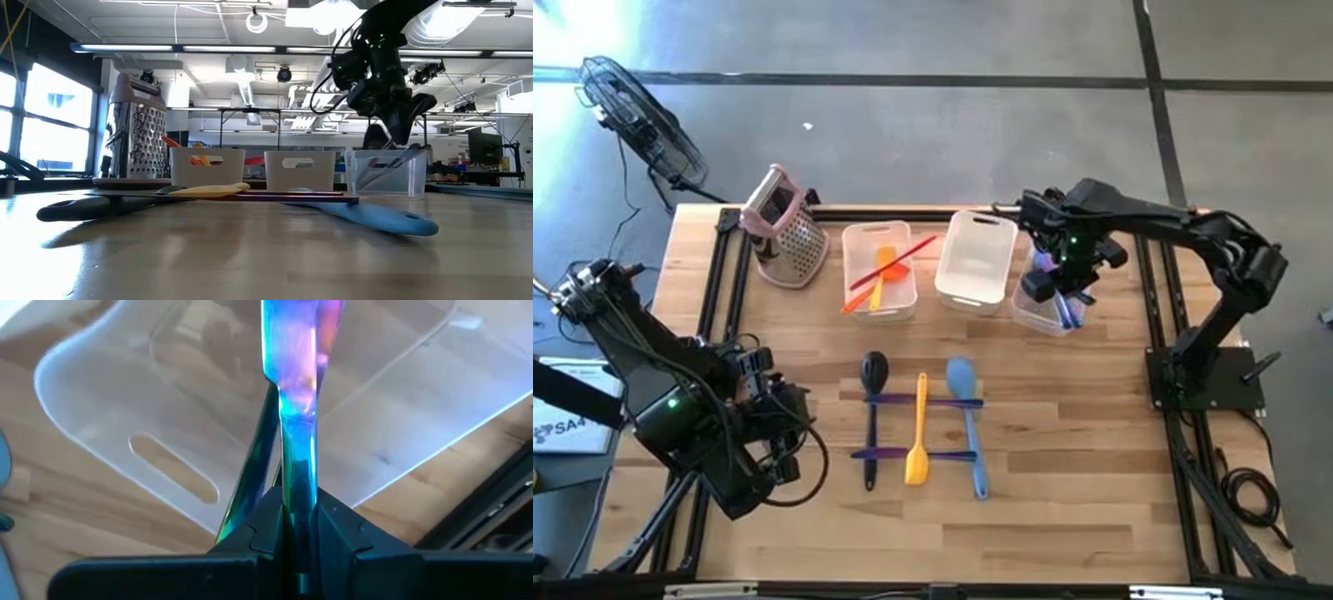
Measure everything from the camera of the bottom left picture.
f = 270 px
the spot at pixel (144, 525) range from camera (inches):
9.9
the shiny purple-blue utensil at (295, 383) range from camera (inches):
3.5
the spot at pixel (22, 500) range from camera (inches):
9.2
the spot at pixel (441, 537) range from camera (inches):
9.9
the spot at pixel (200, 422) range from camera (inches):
7.9
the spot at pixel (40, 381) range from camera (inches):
7.2
